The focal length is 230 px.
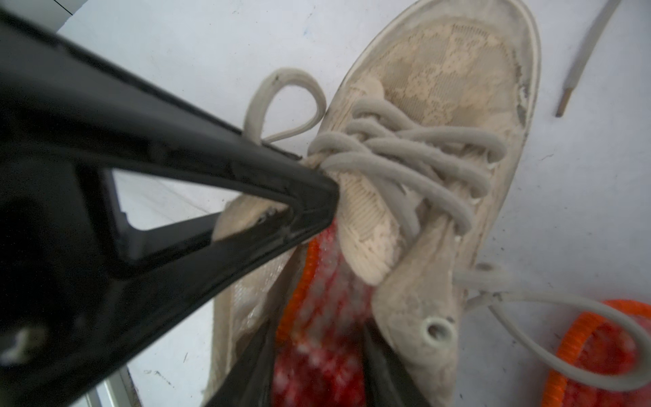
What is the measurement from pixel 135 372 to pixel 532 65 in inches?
10.75

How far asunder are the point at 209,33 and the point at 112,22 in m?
0.146

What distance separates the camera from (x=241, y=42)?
21.3 centimetres

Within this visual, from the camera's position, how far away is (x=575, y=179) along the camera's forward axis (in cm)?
13.0

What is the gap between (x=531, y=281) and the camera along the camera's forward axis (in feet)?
0.403

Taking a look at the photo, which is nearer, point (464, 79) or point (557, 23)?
point (464, 79)

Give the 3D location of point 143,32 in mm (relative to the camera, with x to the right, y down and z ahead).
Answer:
(-191, -175, 250)

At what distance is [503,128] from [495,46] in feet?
0.112

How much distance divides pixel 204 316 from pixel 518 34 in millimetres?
219

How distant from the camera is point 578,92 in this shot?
5.54 inches

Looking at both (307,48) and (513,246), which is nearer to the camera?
(513,246)

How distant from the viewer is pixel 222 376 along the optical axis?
0.072 metres

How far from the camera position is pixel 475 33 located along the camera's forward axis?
9.5 centimetres

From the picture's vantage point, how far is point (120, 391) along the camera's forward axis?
0.510 feet

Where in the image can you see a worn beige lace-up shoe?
[440, 70]

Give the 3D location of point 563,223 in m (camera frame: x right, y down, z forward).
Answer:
(0.137, 0.011, 0.126)

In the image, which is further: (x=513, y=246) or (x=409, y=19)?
(x=513, y=246)

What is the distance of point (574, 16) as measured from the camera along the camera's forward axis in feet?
0.500
